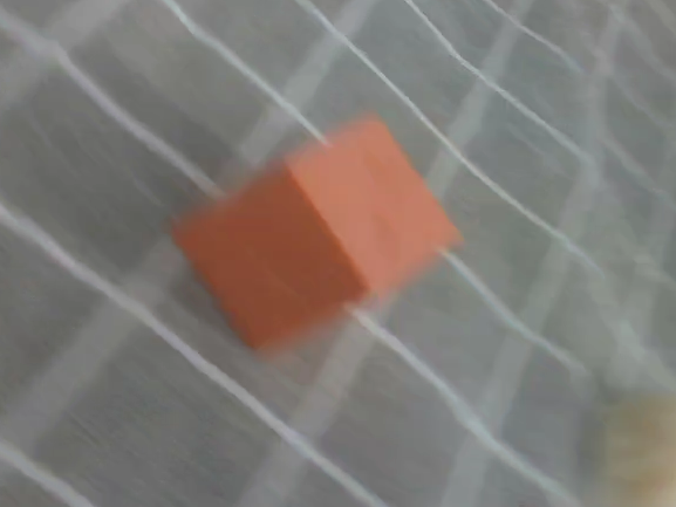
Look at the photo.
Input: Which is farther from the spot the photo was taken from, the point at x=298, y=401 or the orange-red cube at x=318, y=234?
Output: The point at x=298, y=401
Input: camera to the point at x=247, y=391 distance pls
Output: Roughly 9 inches
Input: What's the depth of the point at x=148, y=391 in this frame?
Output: Roughly 8 inches
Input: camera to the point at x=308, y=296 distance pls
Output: Roughly 8 inches
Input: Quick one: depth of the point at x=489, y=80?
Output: Roughly 14 inches
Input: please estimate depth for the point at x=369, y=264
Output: Roughly 8 inches
